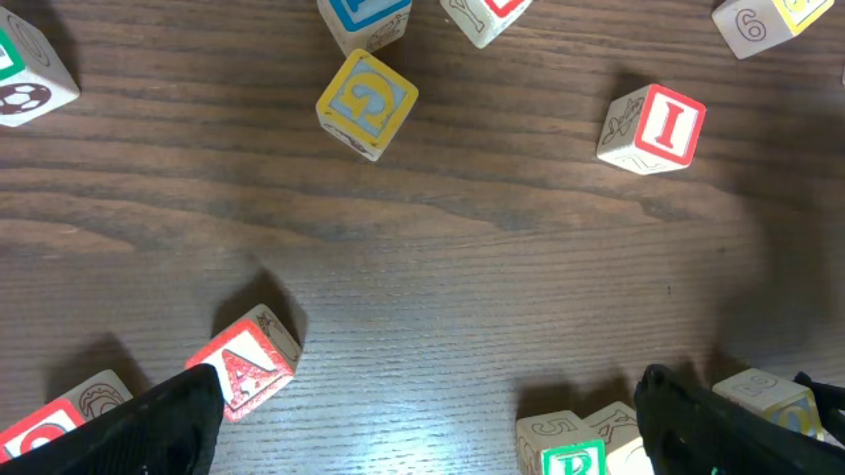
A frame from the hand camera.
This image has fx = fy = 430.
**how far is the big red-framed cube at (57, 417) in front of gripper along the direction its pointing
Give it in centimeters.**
approx. 3.6 centimeters

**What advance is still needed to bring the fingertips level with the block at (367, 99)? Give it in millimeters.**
approx. 102 millimeters

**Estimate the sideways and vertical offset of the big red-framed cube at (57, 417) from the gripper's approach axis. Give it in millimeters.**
left 130 millimeters; down 52 millimeters

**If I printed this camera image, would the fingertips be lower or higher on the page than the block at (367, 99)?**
lower

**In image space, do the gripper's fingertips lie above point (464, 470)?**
yes

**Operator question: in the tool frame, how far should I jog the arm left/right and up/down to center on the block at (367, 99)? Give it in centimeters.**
left 2.2 centimeters; up 4.7 centimeters

